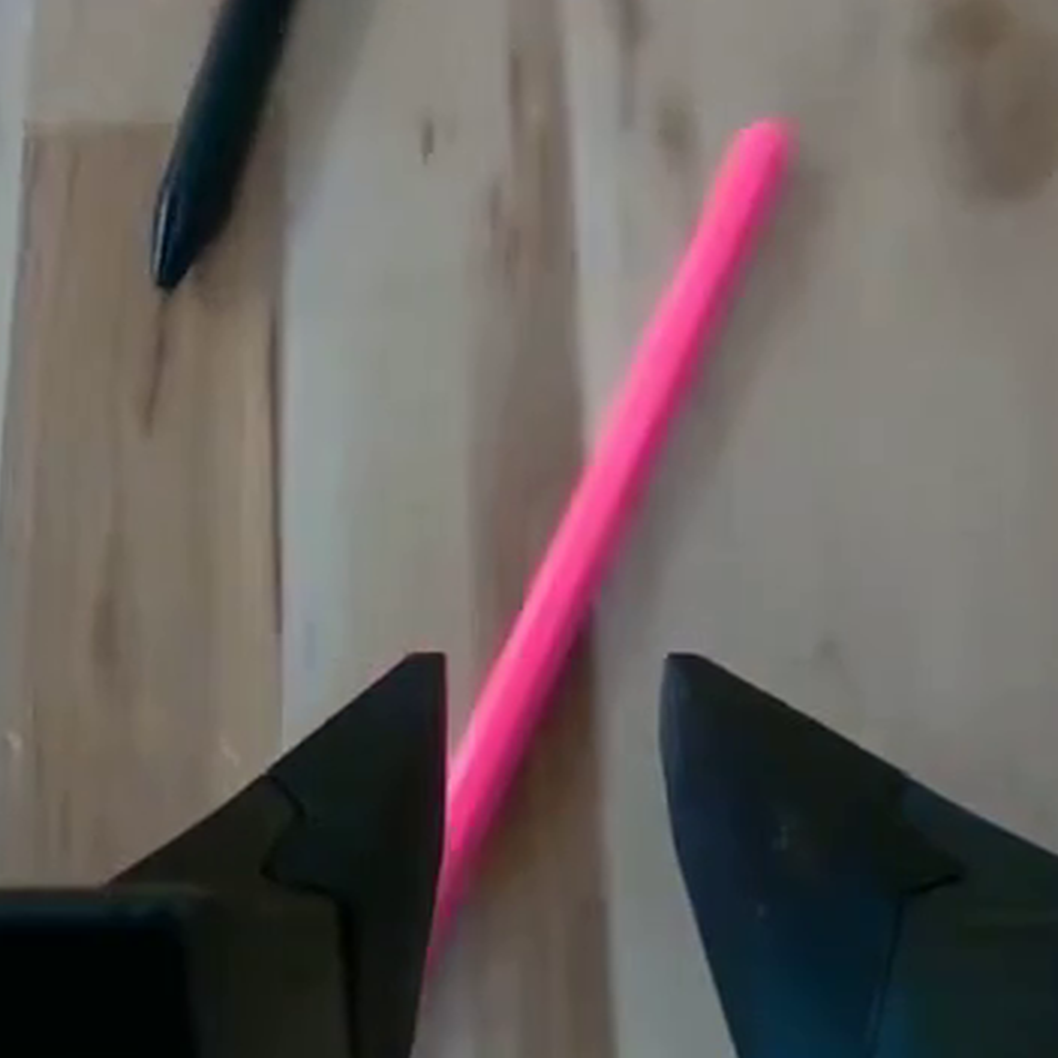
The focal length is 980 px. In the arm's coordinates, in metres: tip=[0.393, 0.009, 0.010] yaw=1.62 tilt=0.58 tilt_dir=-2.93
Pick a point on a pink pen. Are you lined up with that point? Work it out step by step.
Pink pen: pixel (512, 701)
Where the gripper would land: (575, 713)
Error right in the picture ≈ -0.009 m
Error up in the picture ≈ 0.001 m
Picture right, in the arm's axes = (cos(yaw), sin(yaw)) = (cos(1.62), sin(1.62)) = (-0.049, 0.999)
Picture up, in the arm's axes = (-sin(yaw), cos(yaw)) = (-0.999, -0.049)
Move = error right · picture right + error up · picture up = -0.009 · (-0.049, 0.999) + 0.001 · (-0.999, -0.049) = (-0.001, -0.009) m
Target = tip + move = (0.393, 0.009) + (-0.001, -0.009) = (0.392, 0.000) m
Distance to move = √((-0.001)² + (-0.009)²) = 0.009 m
Lined up (within 0.02 m)? 0.009 < 0.02, so yes
